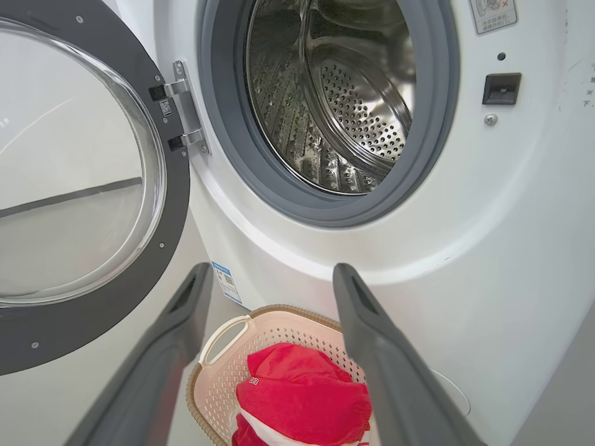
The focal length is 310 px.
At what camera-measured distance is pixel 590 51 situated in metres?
0.180

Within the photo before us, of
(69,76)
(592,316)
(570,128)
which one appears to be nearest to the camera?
(570,128)

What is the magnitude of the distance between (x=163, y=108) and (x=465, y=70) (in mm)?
369

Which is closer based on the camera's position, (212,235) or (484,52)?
(484,52)

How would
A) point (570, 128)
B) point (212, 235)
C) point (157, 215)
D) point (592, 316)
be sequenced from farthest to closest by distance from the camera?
point (212, 235)
point (157, 215)
point (592, 316)
point (570, 128)

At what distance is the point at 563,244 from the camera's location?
24.0 cm

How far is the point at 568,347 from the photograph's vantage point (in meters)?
0.277

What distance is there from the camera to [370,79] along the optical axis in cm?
59.6

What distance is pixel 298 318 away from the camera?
0.499m

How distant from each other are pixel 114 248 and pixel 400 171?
400 mm

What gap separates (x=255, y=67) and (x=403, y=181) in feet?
0.985

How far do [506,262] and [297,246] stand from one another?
0.259 metres

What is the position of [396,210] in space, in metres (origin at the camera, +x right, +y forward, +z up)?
(0.103, 0.336, 0.013)

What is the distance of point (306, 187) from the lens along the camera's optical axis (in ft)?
1.514

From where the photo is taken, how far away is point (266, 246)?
493mm

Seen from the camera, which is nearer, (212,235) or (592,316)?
(592,316)

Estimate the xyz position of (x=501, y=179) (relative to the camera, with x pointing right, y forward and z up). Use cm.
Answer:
(15.9, 25.6, 3.5)

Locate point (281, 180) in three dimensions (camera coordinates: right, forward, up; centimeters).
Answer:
(-2.5, 46.1, 6.4)

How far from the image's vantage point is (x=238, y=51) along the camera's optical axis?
0.399 m

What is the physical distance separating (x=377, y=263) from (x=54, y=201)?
422mm

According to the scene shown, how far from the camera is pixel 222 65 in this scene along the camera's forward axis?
0.395 meters

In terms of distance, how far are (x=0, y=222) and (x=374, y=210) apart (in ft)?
1.454

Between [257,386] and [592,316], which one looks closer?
[592,316]
